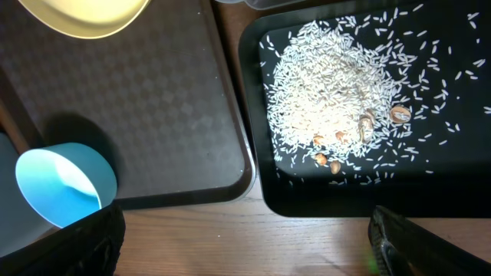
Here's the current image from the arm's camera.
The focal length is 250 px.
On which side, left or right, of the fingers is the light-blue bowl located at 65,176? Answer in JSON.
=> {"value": "left"}
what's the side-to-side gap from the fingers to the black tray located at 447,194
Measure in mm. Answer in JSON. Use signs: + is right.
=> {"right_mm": 195}
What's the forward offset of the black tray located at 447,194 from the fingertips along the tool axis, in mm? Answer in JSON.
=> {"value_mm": 122}
